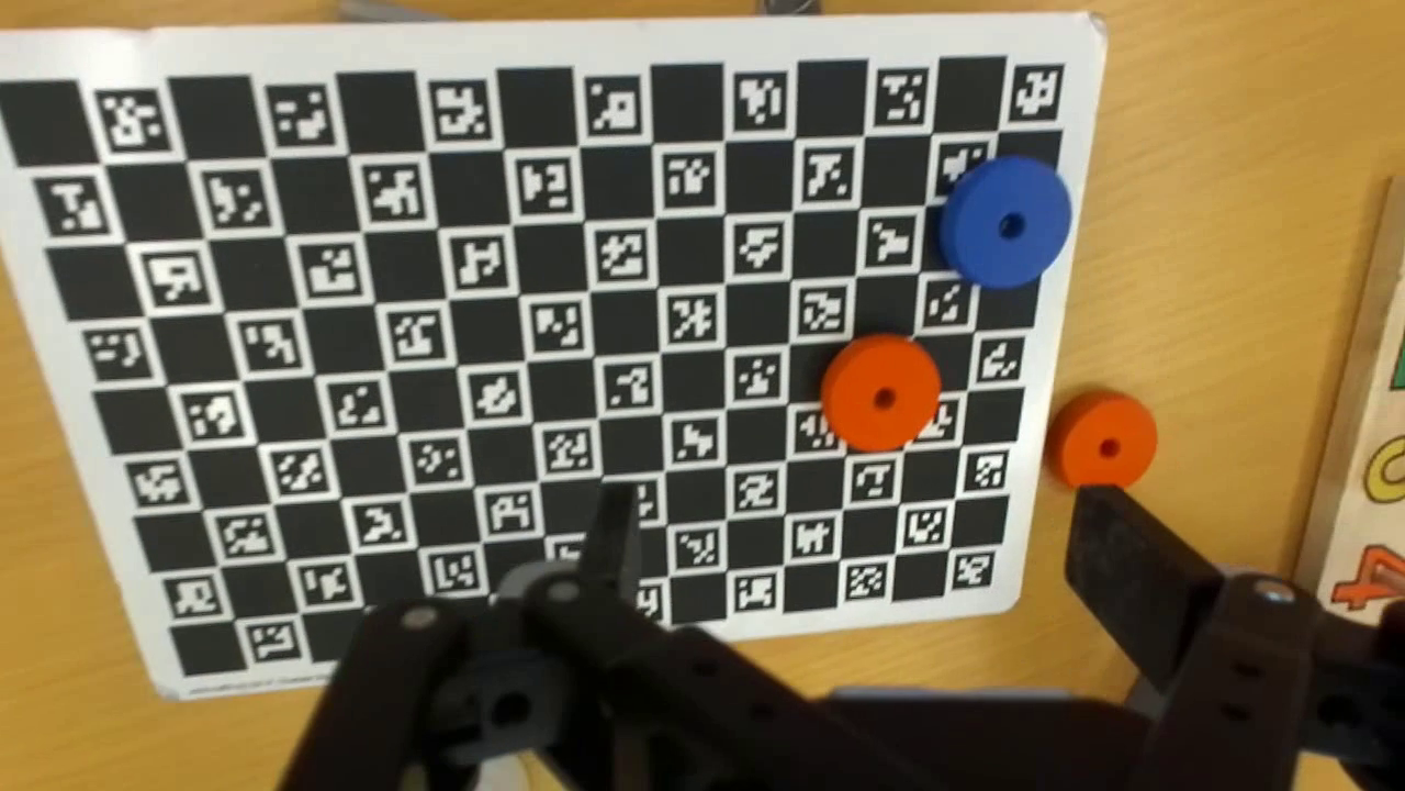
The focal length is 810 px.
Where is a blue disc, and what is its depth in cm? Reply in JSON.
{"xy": [1007, 215], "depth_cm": 24.0}
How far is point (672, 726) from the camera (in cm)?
8.6
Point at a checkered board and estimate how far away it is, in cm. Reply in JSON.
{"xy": [451, 270], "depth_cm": 22.7}
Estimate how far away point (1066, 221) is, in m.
0.23
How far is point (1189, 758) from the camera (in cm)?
7.5
